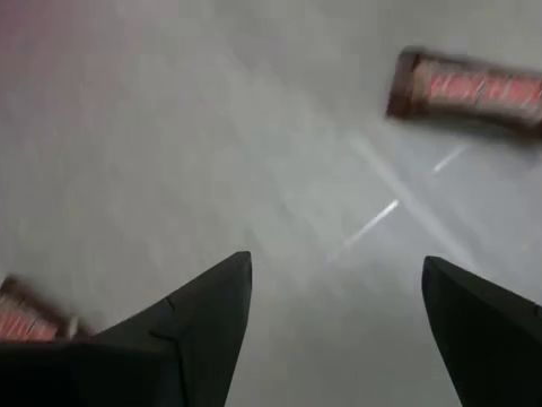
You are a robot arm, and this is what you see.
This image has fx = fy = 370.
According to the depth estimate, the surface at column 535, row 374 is 5.7 centimeters from the camera.
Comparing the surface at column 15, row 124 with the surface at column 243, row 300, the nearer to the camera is the surface at column 243, row 300.
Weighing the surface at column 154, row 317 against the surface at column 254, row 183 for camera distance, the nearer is the surface at column 154, row 317.
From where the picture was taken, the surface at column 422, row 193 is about 18.8 centimeters away.
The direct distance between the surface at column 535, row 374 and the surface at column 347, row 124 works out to 16.8 centimeters.
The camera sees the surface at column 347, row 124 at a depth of 20.8 centimeters.
